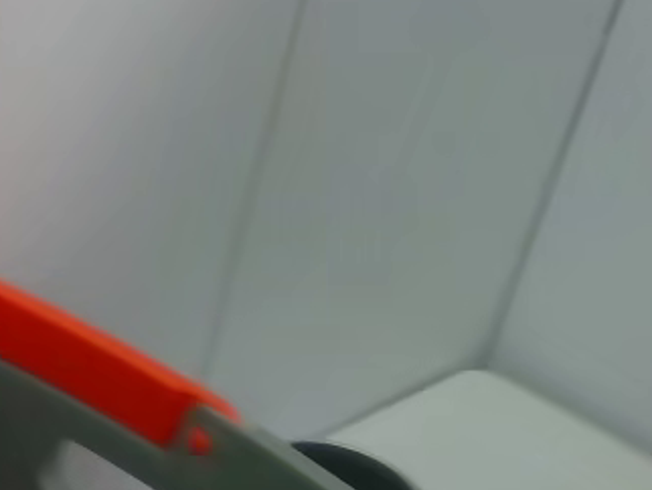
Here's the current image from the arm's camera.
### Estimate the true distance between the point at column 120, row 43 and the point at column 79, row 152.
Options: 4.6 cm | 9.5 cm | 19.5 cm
4.6 cm

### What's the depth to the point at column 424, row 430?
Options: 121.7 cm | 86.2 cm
86.2 cm

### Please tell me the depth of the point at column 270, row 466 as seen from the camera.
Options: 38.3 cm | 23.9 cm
38.3 cm

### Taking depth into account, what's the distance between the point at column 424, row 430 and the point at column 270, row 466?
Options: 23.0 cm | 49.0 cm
49.0 cm

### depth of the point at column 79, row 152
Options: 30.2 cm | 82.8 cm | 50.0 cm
50.0 cm

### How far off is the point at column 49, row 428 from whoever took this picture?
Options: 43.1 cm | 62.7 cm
43.1 cm

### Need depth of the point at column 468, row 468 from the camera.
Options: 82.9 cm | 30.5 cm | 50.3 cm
82.9 cm

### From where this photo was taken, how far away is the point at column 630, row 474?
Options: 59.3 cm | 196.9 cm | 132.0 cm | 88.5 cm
88.5 cm

